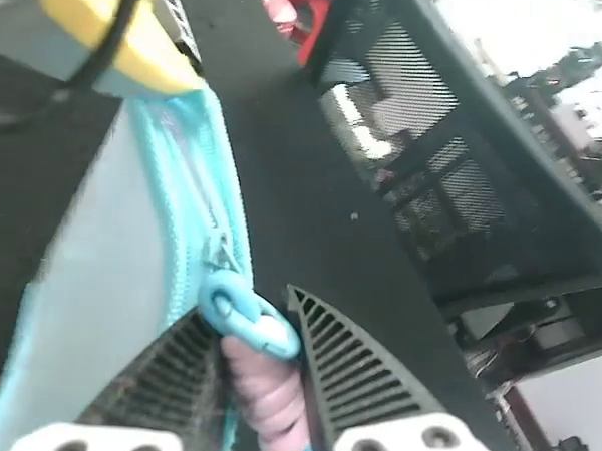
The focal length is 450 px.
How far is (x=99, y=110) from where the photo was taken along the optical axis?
37.7 centimetres

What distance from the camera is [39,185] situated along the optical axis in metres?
0.316

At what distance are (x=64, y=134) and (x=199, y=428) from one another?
0.325 m

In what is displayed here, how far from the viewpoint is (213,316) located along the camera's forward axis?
10.8 cm

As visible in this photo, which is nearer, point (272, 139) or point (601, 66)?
point (272, 139)

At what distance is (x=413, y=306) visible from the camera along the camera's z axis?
0.480 m

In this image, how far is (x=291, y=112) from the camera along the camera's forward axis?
0.527 meters

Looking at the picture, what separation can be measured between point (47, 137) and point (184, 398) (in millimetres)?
313

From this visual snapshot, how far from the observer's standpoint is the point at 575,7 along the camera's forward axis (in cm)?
156.1

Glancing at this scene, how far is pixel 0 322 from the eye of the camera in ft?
0.868

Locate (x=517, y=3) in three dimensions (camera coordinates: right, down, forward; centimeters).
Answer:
(80.2, -82.5, 168.5)

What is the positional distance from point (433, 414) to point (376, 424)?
1.1 centimetres

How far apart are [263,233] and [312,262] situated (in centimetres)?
5.5

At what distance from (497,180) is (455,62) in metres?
0.142

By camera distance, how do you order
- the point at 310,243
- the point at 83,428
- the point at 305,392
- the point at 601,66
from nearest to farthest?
the point at 83,428 < the point at 305,392 < the point at 310,243 < the point at 601,66

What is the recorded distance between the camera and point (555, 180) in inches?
18.78

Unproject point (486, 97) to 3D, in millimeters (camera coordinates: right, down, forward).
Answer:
(203, -140, 499)

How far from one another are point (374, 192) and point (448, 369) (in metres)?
0.210

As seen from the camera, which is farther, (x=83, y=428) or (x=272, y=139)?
(x=272, y=139)

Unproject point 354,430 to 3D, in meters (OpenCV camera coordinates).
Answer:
(0.009, 0.036, 0.080)

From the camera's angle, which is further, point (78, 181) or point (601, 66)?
point (601, 66)

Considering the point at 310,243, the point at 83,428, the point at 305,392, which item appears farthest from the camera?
the point at 310,243

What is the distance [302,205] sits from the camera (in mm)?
456
